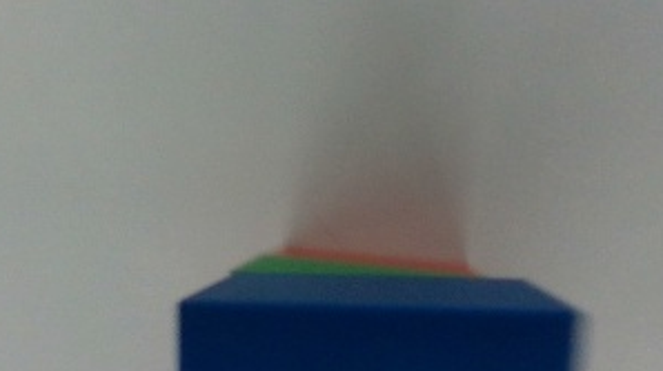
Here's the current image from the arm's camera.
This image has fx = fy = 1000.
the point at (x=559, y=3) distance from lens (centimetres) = 28
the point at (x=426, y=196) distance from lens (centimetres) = 28
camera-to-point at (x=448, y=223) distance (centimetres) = 28
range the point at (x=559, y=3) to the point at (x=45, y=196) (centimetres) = 15
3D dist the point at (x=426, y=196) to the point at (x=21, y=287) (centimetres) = 12
